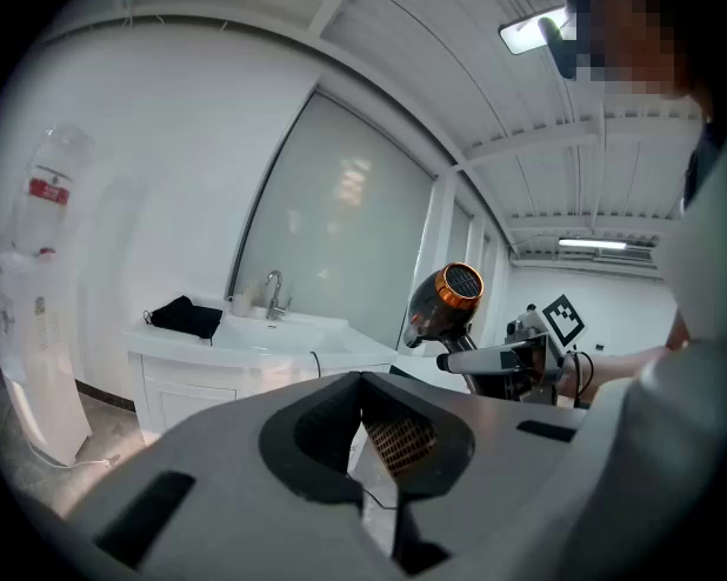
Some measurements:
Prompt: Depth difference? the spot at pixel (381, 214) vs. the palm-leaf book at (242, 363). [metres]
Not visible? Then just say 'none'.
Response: none

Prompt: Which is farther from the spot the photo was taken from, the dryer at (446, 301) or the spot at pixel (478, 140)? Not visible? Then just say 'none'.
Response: Looks like the spot at pixel (478, 140).

